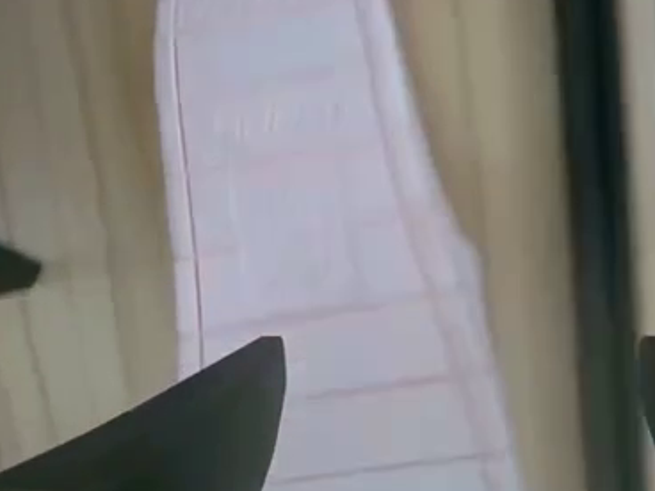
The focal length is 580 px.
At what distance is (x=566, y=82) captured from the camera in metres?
0.21

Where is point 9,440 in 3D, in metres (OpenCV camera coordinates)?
(-0.135, 0.084, 0.268)

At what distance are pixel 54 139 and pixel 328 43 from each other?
127 mm

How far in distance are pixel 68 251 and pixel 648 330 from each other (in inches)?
9.39

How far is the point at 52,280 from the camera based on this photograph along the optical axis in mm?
257

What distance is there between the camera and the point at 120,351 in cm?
25.6

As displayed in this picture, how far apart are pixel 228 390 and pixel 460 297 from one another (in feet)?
0.36

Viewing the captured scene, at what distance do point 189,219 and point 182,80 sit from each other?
46 millimetres

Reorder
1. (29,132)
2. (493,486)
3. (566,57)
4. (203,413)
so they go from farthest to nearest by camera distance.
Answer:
(29,132) > (566,57) > (493,486) > (203,413)

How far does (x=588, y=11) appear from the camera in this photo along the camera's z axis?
203 millimetres

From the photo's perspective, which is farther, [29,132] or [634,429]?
[29,132]

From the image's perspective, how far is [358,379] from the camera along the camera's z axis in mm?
177

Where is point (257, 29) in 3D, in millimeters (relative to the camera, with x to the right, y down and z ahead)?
(-22, -71, 195)

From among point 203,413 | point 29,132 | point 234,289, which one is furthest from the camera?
point 29,132

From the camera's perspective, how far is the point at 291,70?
0.626 feet

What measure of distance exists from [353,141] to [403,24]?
71mm

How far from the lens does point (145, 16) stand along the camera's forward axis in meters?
0.24

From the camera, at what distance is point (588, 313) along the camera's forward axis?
218 mm

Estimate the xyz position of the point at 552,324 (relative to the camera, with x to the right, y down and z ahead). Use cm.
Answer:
(9.3, 3.3, 22.7)

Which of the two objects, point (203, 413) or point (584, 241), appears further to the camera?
point (584, 241)

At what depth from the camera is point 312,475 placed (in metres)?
0.18

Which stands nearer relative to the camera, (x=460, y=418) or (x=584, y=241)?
(x=460, y=418)

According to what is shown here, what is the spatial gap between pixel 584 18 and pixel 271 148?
12.5cm
